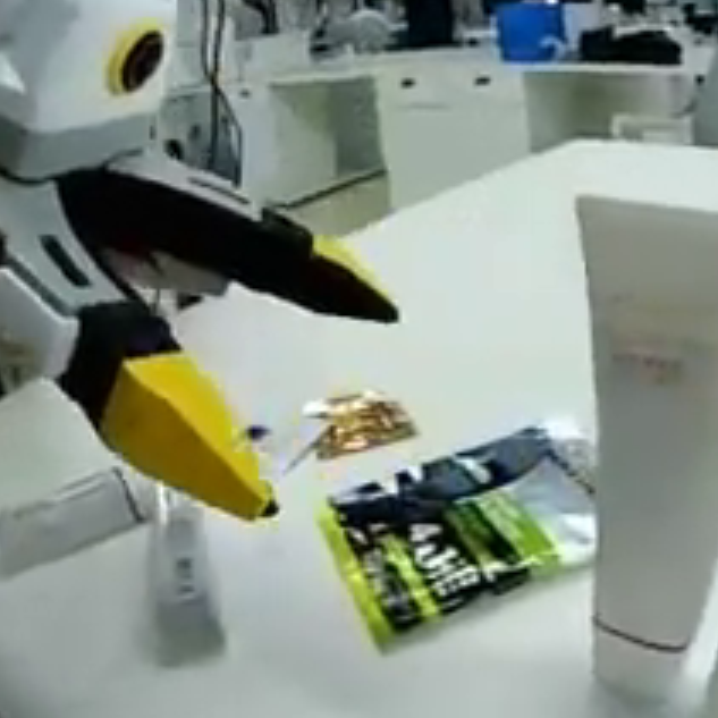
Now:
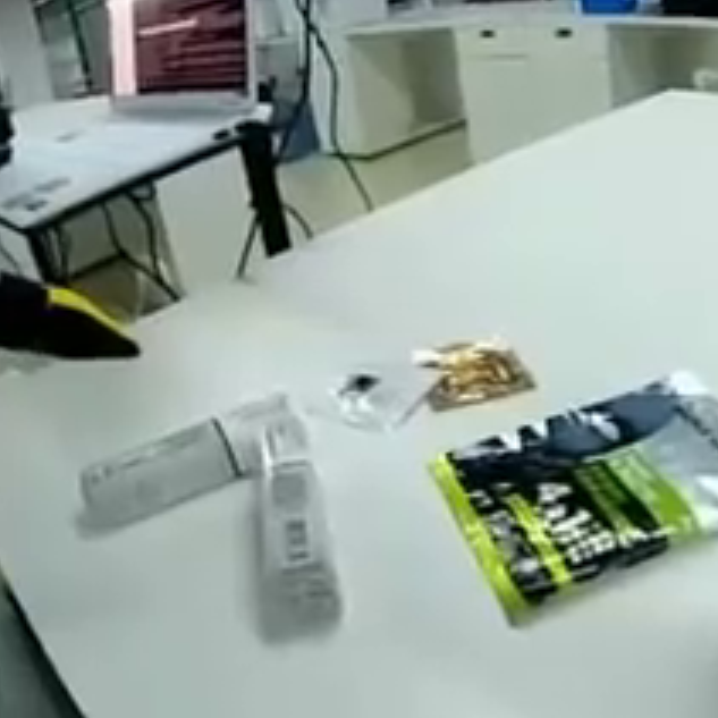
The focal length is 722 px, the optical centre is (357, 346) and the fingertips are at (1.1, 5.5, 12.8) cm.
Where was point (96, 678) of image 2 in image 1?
[13, 708]
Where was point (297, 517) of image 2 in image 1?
[186, 555]
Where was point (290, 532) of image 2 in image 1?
[180, 569]
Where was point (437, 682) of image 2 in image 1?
[316, 707]
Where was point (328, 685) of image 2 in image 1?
[217, 710]
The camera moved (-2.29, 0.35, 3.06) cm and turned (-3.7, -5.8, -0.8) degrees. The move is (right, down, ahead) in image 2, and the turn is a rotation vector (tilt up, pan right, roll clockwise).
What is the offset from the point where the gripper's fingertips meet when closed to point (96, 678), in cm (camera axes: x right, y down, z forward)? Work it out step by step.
In image 1: (13, 708)
Lens distortion: too large to triangulate
Depth ≈ 27.4 cm
Right of the camera ≈ -11.3 cm
Down from the camera ≈ 14.4 cm
From the fingertips = (right, down, depth) − fingertips = (-11.3, 14.4, 27.4) − (1.1, 5.5, 12.8) = (-12.4, 8.9, 14.6) cm
If I closed now, would that point be between the fingertips? no
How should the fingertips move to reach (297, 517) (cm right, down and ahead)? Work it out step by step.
In image 1: (186, 555)
Lens distortion: too large to triangulate
Depth ≈ 30.7 cm
Right of the camera = (x − centre x) × depth / focal length = (297 − 357) × 30.7 / 722 = -2.6 cm
Down from the camera = (y − centre y) × depth / focal length = (517 − 346) × 30.7 / 722 = 7.3 cm
From the fingertips = (right, down, depth) − fingertips = (-2.6, 7.3, 30.7) − (1.1, 5.5, 12.8) = (-3.7, 1.8, 17.9) cm
If I closed now, would that point be between the fingertips? no
